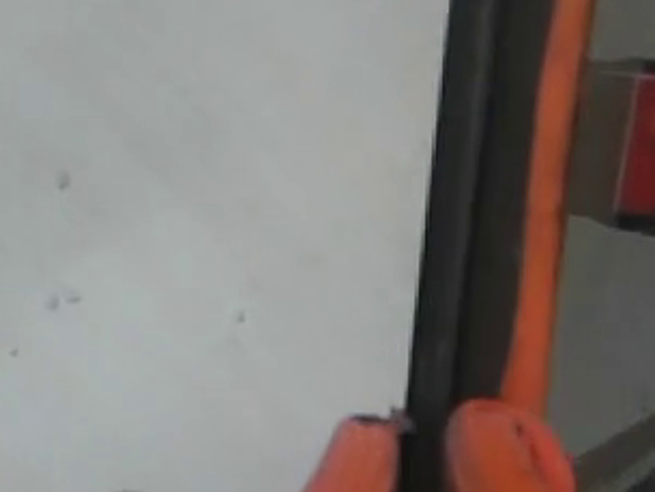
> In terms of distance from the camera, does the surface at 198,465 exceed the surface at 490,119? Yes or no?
yes
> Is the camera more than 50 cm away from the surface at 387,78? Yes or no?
no
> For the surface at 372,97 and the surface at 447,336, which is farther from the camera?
the surface at 372,97
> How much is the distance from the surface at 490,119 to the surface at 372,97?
15.5 cm
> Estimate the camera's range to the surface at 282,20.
25.6 cm
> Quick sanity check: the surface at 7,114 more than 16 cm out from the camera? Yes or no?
yes
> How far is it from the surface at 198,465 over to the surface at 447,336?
17.1 cm
